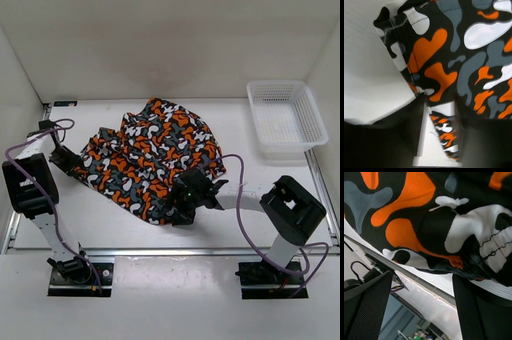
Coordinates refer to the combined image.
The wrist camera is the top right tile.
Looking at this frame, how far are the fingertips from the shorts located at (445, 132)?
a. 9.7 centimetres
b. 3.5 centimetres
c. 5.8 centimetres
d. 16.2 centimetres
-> a.
